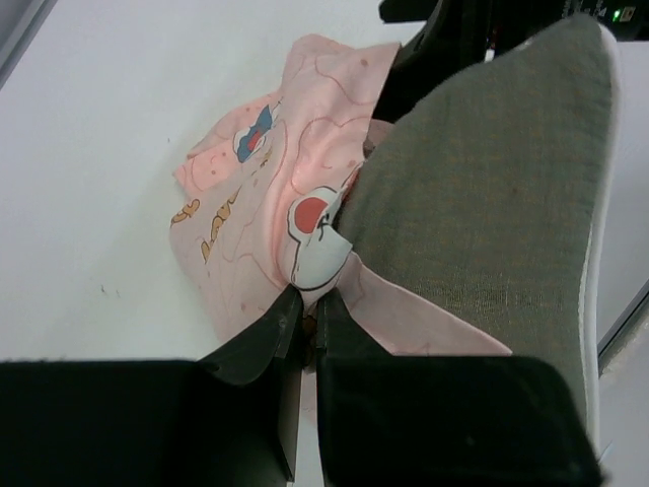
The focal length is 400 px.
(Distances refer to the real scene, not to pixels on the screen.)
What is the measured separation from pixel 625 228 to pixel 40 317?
66.1 centimetres

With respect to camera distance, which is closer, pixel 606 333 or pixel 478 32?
pixel 478 32

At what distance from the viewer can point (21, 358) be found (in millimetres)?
462

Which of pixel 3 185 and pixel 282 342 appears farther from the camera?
pixel 3 185

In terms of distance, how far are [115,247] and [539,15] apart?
444mm

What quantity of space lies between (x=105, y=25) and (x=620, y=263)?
616 mm

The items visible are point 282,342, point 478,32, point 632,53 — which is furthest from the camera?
point 632,53

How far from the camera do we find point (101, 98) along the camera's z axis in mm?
438

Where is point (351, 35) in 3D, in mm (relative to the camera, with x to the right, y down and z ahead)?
(26, -227, 418)

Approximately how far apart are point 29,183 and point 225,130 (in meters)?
0.243

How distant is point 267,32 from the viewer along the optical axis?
423 mm

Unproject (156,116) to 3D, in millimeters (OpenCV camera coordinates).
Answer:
(-189, -147, 436)

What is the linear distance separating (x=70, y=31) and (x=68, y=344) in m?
0.354

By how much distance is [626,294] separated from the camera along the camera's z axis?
1.375 ft

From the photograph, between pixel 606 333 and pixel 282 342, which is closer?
pixel 282 342

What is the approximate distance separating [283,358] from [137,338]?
43.0 centimetres

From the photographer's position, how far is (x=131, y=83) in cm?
43.5

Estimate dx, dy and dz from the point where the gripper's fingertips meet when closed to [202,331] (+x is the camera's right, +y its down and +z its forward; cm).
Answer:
(-13.5, 7.6, 29.6)

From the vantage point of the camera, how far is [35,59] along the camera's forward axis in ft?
1.446

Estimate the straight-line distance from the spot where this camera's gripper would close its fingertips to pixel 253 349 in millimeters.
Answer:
65

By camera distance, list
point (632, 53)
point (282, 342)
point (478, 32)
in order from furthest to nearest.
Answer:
1. point (632, 53)
2. point (478, 32)
3. point (282, 342)

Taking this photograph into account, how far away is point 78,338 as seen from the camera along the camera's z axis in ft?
1.497

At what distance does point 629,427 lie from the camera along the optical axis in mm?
426

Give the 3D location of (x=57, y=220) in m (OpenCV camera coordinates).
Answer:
(-0.310, -0.033, 0.450)

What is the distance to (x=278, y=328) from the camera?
0.328ft

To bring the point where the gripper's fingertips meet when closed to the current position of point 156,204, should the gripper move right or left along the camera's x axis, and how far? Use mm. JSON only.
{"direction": "left", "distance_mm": 185}

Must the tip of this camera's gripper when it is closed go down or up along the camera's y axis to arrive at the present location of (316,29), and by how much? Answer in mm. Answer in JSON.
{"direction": "up", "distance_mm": 250}
